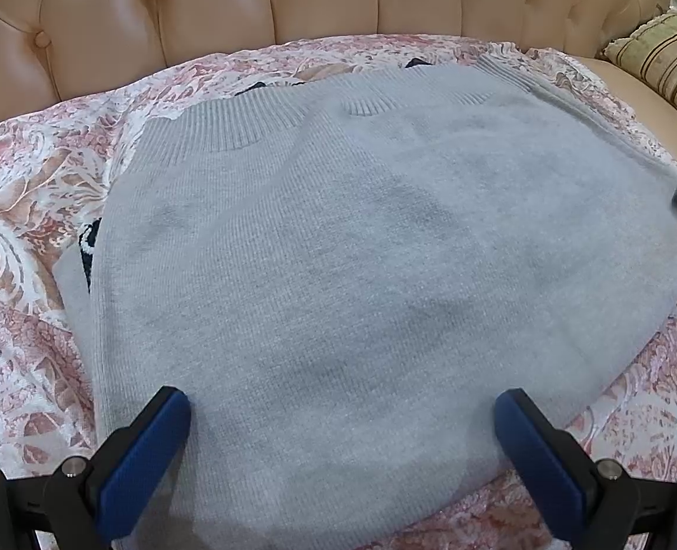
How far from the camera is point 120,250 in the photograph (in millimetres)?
129

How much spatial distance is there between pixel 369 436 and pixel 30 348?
160 mm

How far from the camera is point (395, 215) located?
128 mm

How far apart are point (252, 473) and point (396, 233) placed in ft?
0.298

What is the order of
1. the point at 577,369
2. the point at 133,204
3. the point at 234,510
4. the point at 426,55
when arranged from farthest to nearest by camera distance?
the point at 426,55 > the point at 133,204 > the point at 577,369 > the point at 234,510

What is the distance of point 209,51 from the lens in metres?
0.306

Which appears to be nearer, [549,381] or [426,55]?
[549,381]

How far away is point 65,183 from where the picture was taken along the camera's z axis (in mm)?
193

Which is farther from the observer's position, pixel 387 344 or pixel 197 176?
pixel 197 176

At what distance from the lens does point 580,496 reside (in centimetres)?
5.2

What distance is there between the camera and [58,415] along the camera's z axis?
0.112 m

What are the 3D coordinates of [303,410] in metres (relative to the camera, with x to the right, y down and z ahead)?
(-0.010, 0.039, 0.098)

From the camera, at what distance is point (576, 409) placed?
4.10 inches

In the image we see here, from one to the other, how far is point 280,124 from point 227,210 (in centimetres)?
5.8

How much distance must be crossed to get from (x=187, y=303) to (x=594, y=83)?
1.714ft

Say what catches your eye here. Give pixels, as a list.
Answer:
- tufted beige backrest (101, 11)

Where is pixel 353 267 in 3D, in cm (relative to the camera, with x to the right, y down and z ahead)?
(0.5, -0.3, 11.8)

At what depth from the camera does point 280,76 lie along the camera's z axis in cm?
24.6
